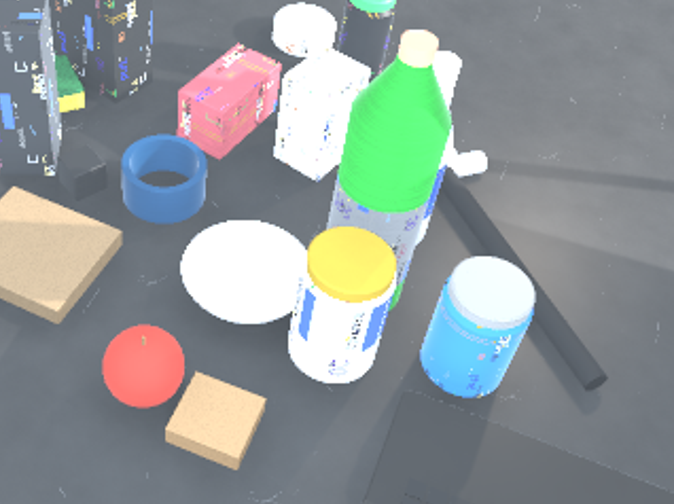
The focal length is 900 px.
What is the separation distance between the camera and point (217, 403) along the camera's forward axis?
31.72 inches

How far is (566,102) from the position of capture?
1.215m

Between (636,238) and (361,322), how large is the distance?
0.424 metres

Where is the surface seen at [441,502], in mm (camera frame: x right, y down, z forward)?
(88, 213, 788)

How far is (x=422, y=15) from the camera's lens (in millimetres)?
1311

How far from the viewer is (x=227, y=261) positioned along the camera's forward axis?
94.0 centimetres

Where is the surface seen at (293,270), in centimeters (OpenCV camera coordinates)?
(-4.6, 1.9, 93.2)

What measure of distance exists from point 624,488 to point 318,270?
0.331 metres

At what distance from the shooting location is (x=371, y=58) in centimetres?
111.3

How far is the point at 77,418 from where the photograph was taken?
79.9 cm

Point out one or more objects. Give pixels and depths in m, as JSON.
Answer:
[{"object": "can", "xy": [304, 30], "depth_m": 1.187}, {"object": "box", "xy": [32, 255], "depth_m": 0.885}, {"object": "jar", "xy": [367, 24], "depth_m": 1.074}]

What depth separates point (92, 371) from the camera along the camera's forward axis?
2.733 ft

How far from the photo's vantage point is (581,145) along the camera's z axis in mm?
1160
